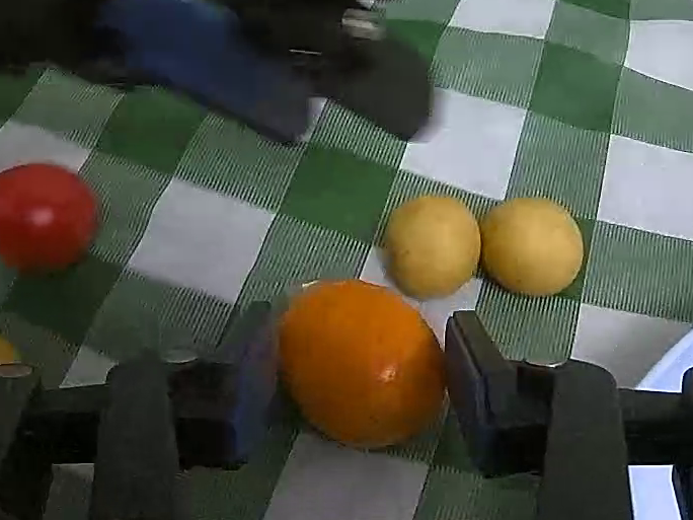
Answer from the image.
**Question:** Which way, left or right, should the small round matte yellow fruit near (x=530, y=238) be dragged across the image to reach the orange fruit near (x=361, y=362)? Answer in JSON.
**Answer:** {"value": "left"}

**Question:** If the orange fruit near (x=361, y=362) is the reference, is the small round matte yellow fruit near (x=530, y=238) closer to the camera or farther away? Answer in JSON.
**Answer:** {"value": "farther"}

**Question:** For grasp planning: is the width of the small round matte yellow fruit near (x=530, y=238) more than 1 cm? Answer in JSON.
**Answer:** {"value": true}

